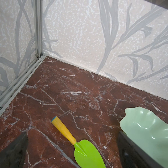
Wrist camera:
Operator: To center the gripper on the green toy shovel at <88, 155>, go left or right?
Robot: My answer: right.
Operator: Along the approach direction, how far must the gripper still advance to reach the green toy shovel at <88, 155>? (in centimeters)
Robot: About 11.0 centimeters.
